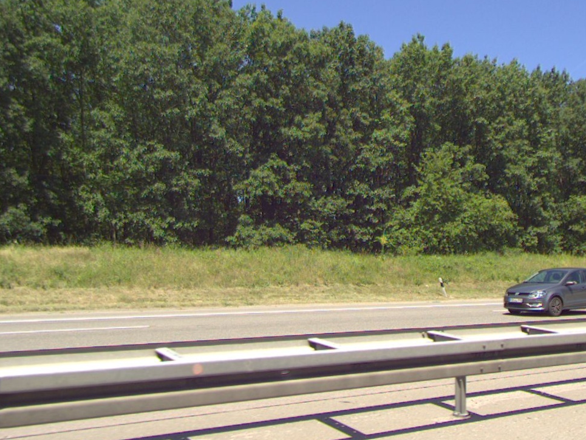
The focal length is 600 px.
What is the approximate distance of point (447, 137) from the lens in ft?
178

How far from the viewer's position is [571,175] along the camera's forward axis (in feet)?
206

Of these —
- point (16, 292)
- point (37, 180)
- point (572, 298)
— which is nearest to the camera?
point (572, 298)

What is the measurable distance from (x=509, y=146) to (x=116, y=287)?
38.9 meters

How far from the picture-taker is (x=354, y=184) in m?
45.4

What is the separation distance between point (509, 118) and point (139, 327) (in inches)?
1867

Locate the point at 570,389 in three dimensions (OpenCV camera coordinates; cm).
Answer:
(303, 178, 640)

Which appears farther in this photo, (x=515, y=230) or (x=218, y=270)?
(x=515, y=230)

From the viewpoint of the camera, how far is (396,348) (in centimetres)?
464

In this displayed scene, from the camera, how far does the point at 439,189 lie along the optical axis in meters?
44.6

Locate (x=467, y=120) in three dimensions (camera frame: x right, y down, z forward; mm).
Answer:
(14826, -8034, 50655)

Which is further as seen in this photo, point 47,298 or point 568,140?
point 568,140

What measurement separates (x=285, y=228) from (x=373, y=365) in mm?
36091

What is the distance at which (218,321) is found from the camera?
14657 millimetres

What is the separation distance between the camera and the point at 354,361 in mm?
4497

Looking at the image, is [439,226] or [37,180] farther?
[439,226]

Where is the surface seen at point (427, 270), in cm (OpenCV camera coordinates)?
(738, 267, 3251)

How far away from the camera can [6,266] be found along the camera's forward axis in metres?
22.7

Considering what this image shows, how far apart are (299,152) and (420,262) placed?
38.2 ft

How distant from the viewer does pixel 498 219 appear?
49763 millimetres

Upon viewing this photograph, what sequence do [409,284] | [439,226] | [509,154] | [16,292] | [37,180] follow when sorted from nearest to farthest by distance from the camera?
[16,292] < [409,284] < [37,180] < [439,226] < [509,154]

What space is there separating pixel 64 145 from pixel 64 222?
6.48m

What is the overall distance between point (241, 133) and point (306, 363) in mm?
41607
